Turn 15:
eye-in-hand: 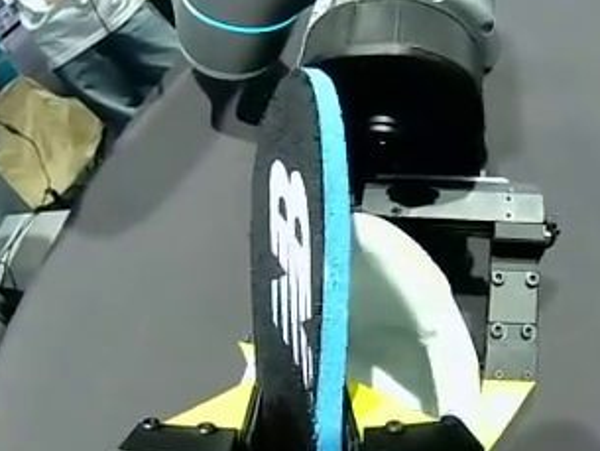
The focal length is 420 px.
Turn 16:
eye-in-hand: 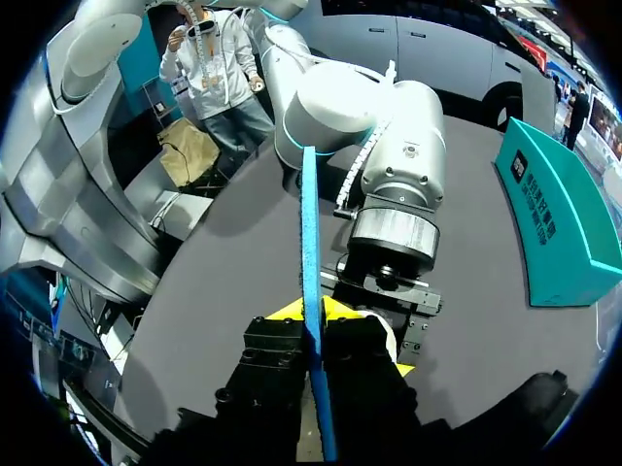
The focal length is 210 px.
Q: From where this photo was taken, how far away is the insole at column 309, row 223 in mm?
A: 98
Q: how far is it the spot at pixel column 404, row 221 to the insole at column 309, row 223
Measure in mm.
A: 63
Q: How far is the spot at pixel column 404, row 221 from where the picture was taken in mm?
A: 120
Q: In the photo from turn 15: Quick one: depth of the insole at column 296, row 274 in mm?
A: 94
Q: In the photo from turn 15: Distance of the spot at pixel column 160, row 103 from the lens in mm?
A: 480
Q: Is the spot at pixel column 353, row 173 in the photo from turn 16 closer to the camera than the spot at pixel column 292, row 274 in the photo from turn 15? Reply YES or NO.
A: NO.
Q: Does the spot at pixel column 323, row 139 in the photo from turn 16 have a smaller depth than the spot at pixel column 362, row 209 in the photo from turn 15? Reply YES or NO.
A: NO.
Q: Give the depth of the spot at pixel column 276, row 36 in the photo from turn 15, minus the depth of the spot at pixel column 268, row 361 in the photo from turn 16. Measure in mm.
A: 230
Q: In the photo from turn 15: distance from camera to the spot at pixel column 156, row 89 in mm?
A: 515
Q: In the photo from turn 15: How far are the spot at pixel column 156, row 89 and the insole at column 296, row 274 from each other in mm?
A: 500
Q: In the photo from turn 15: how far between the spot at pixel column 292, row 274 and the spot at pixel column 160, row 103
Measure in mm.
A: 450
